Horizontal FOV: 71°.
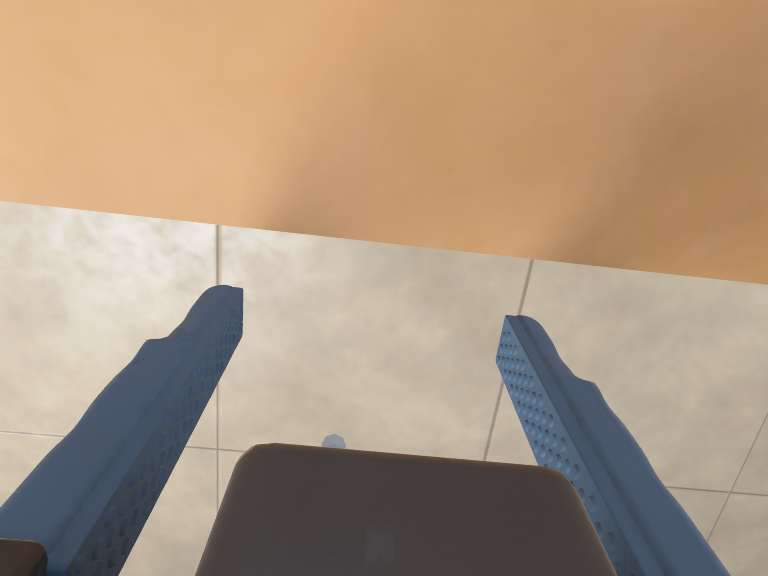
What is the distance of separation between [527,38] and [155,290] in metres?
1.018

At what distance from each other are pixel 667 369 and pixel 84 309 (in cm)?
120.1

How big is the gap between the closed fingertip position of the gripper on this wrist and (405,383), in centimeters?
98.7

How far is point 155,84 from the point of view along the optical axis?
0.157m

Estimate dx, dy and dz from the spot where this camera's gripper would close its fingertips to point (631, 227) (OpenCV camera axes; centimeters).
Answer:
(8.5, -3.2, 0.8)

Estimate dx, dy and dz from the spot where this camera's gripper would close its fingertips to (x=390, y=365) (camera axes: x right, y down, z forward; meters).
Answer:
(0.017, 0.150, 0.950)

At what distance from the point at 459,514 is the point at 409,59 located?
0.461 feet

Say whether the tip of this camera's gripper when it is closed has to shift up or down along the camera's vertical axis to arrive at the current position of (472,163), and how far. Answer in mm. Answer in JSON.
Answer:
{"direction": "up", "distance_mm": 50}

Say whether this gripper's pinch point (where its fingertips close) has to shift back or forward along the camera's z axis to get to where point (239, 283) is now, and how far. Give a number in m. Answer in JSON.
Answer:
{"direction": "forward", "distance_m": 0.873}

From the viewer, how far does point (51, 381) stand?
1.120m

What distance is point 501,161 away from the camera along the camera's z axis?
0.547 ft

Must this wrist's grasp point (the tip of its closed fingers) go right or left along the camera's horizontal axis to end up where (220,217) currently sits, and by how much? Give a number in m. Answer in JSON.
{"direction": "left", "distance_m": 0.049}

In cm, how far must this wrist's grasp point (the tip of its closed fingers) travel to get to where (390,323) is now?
91.4

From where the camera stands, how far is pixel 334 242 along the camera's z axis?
1.012 metres

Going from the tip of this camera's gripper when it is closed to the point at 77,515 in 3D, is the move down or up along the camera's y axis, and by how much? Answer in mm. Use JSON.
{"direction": "down", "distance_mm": 22}

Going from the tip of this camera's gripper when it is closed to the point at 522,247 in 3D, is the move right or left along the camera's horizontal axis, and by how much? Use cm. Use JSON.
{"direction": "right", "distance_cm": 4.9}

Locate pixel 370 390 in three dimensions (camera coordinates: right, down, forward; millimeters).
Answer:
(-29, 219, 1141)

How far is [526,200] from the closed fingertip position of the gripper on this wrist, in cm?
6.3

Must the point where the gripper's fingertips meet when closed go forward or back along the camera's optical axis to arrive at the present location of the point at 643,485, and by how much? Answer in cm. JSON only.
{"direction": "back", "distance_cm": 7.0}

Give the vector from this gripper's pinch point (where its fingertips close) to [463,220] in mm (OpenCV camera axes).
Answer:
(29, -34, 6)
